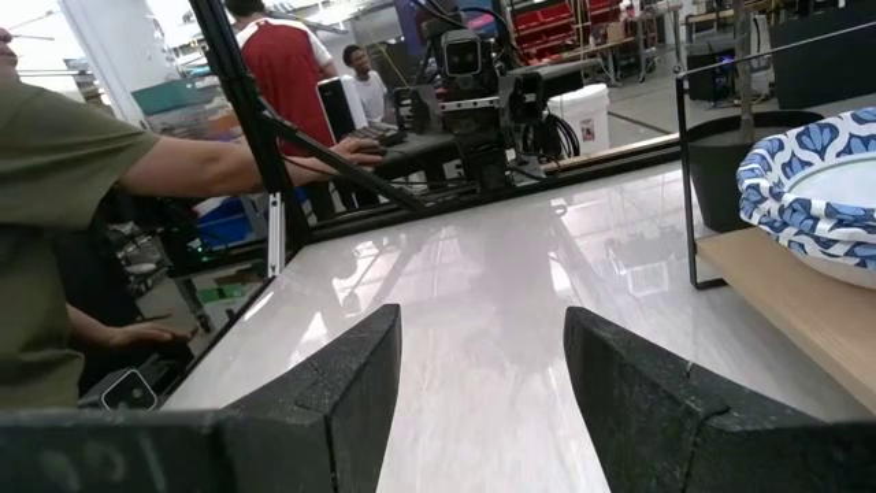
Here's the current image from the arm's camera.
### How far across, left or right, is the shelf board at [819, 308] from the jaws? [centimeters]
Right by 23cm.

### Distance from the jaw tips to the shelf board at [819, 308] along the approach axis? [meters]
0.15m.

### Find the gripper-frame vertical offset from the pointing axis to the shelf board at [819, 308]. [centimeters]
Down by 8cm.

